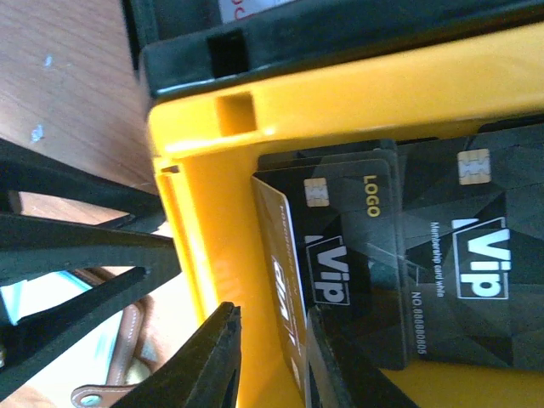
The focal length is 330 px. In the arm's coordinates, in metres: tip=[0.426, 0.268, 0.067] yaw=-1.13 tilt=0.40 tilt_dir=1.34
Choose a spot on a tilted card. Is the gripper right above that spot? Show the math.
Tilted card: pixel (285, 280)
Going straight down, the gripper lands at: (296, 282)
Gap right in the picture ≈ -0.005 m
Gap up in the picture ≈ -0.001 m
Picture right, in the arm's axes = (cos(yaw), sin(yaw)) = (cos(-1.13), sin(-1.13)) = (0.427, -0.904)
Picture up, in the arm's axes = (-sin(yaw), cos(yaw)) = (0.904, 0.427)
Move = gap right × picture right + gap up × picture up = -0.005 × (0.427, -0.904) + (-0.001) × (0.904, 0.427) = (-0.003, 0.004) m
New position = tip + move = (0.426, 0.268) + (-0.003, 0.004) = (0.423, 0.272) m
Length of the move = √((-0.003)² + 0.004²) = 0.005 m
Lined up (within 0.02 m)? 0.005 < 0.02, so yes
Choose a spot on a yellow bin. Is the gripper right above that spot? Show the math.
Yellow bin: pixel (357, 93)
Going straight down, the gripper lands at: (296, 282)
Gap right in the picture ≈ 0.022 m
Gap up in the picture ≈ 0.058 m
Picture right, in the arm's axes = (cos(yaw), sin(yaw)) = (cos(-1.13), sin(-1.13)) = (0.427, -0.904)
Picture up, in the arm's axes = (-sin(yaw), cos(yaw)) = (0.904, 0.427)
Move = gap right × picture right + gap up × picture up = 0.022 × (0.427, -0.904) + 0.058 × (0.904, 0.427) = (0.062, 0.005) m
New position = tip + move = (0.426, 0.268) + (0.062, 0.005) = (0.488, 0.273) m
Length of the move = √(0.062² + 0.005²) = 0.062 m
Lined up (within 0.02 m)? 0.062 ≥ 0.02, so no
